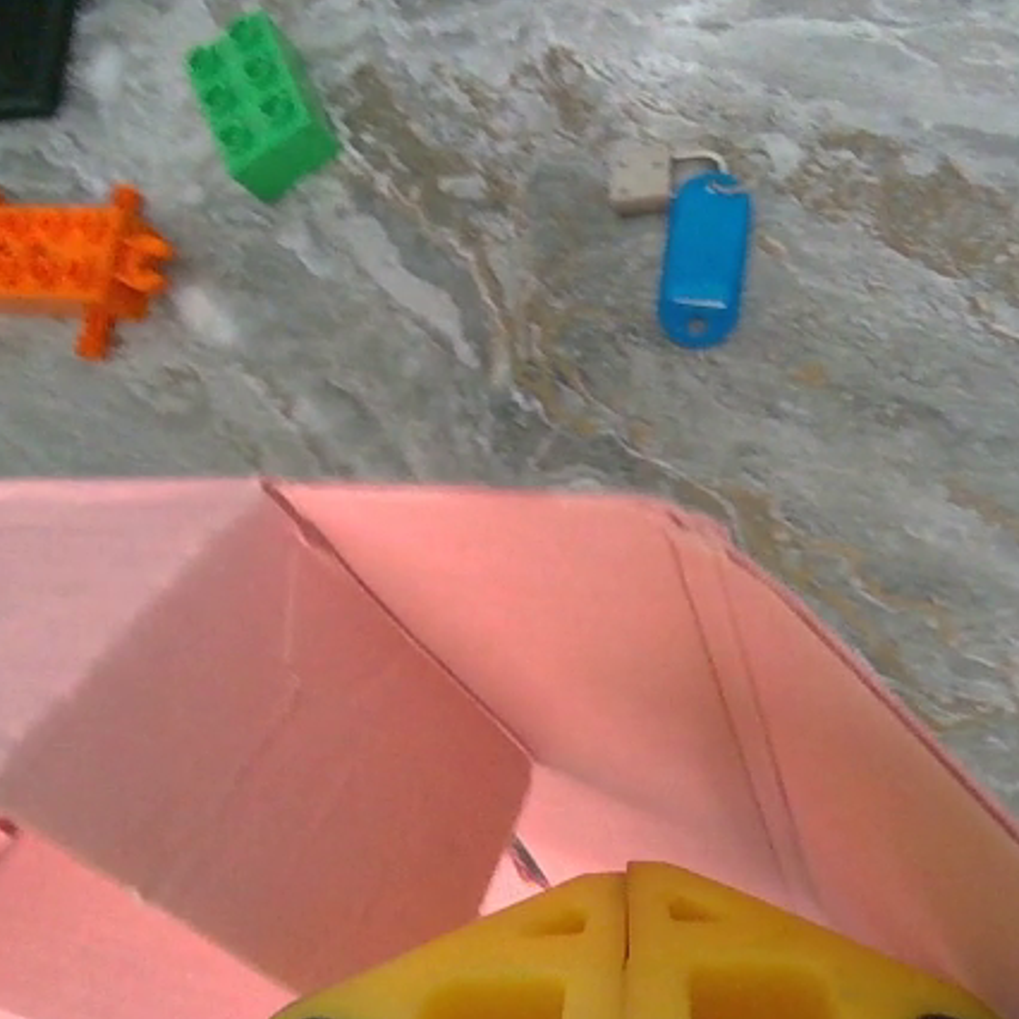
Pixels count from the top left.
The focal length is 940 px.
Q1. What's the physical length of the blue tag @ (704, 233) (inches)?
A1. approx. 1.9 in

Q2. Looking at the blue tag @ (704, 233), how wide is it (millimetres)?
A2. approx. 22 mm

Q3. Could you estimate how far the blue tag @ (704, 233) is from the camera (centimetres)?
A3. approx. 25.5 cm

